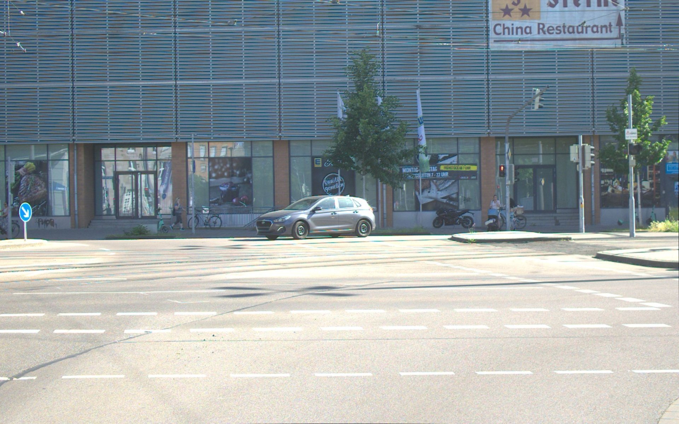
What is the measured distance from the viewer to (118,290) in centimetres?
1808

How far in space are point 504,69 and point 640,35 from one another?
7.10 meters

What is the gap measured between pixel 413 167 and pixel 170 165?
43.4ft

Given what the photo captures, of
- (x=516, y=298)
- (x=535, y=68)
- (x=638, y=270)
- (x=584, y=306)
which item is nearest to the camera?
(x=584, y=306)

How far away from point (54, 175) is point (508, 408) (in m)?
57.3

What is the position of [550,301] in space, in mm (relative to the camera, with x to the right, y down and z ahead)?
(2891, 1266, 16436)

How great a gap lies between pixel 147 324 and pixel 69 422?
5.70 metres

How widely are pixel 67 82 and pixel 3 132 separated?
429 centimetres

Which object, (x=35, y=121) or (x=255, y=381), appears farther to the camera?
(x=35, y=121)

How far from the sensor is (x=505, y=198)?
181 ft

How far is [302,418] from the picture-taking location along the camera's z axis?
8.40 metres

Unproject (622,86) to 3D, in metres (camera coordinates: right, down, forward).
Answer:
(14.55, -6.17, 61.83)

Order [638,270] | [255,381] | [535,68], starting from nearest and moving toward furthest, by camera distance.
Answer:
[255,381], [638,270], [535,68]

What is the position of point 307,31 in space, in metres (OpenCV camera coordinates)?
(-1.56, -9.01, 62.42)

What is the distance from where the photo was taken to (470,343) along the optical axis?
12.2 m

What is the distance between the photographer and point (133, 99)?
6301cm

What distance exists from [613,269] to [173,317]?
10.9 metres

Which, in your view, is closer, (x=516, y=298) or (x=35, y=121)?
(x=516, y=298)

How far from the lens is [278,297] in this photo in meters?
17.0

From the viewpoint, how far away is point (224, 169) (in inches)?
2493

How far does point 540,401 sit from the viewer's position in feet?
29.9

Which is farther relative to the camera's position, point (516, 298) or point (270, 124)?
point (270, 124)

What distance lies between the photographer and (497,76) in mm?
62116
